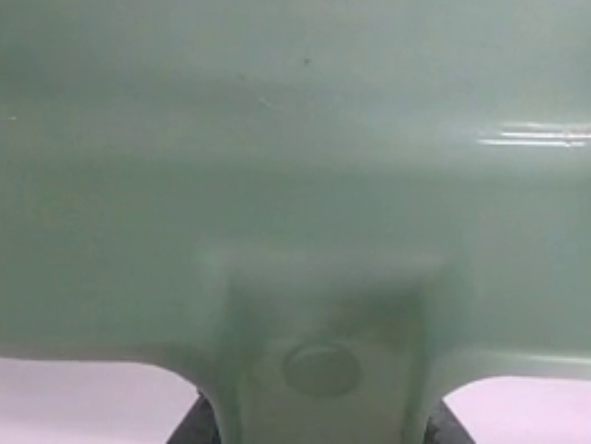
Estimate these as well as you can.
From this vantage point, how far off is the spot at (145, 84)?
About 11.6 cm
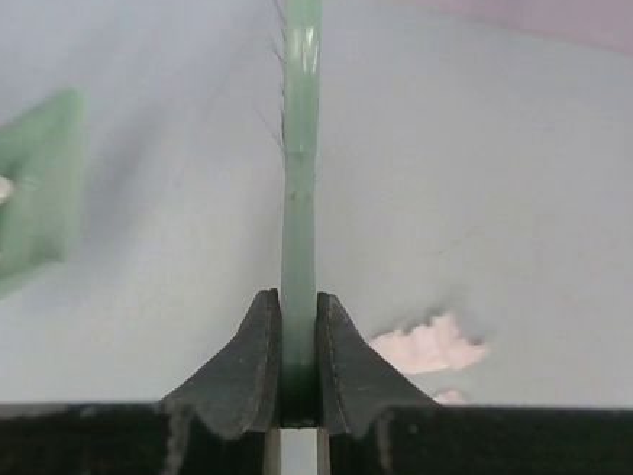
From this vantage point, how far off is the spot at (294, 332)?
About 12.4 cm
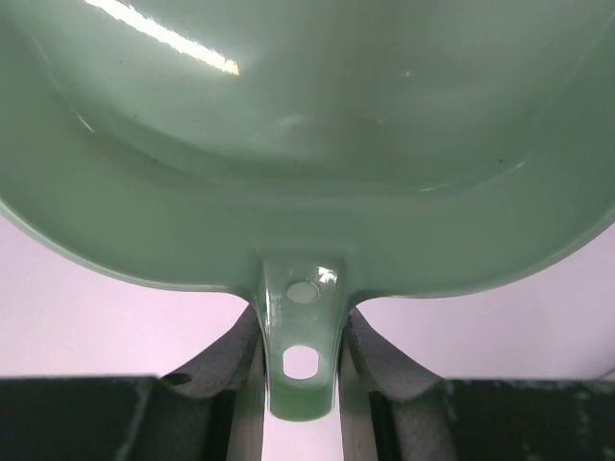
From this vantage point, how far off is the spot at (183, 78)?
About 9.3 cm
